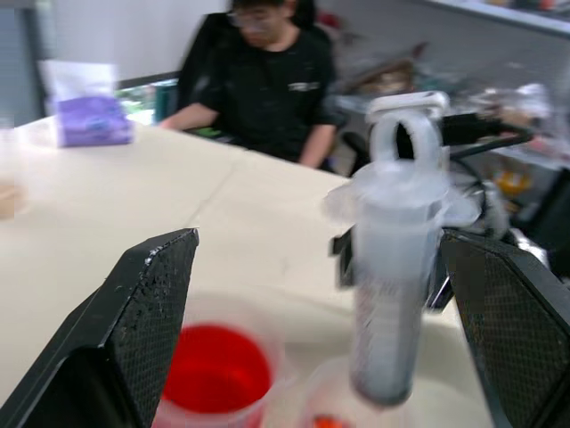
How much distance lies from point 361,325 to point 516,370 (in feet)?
0.44

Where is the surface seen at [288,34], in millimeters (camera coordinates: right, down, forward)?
(6, -549, 1050)

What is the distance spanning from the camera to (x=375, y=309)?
0.19 meters

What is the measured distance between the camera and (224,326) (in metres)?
0.25

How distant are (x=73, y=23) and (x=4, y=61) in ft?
0.61

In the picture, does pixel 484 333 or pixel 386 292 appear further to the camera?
pixel 386 292

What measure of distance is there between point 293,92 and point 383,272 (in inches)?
39.84

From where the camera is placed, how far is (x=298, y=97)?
110.4cm

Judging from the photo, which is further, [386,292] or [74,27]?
[74,27]

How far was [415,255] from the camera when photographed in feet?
0.56

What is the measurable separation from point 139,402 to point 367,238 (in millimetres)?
133

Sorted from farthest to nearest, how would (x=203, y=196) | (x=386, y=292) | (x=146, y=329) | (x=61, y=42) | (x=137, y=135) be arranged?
(x=61, y=42), (x=137, y=135), (x=203, y=196), (x=386, y=292), (x=146, y=329)

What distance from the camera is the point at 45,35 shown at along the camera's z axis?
835 mm

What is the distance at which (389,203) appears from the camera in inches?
6.40

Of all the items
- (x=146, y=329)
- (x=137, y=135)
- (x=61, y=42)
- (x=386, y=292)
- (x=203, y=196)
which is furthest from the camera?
(x=61, y=42)

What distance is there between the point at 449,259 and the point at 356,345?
0.418 ft

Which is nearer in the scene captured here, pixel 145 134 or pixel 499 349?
pixel 499 349

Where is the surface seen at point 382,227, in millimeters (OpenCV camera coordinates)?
(46, 6, 167)

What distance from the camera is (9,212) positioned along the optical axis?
1.390ft

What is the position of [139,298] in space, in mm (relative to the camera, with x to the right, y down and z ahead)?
(-28, 15, 65)

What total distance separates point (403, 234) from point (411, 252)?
12 millimetres

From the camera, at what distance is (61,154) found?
1.899ft

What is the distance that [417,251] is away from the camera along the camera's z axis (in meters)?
0.17
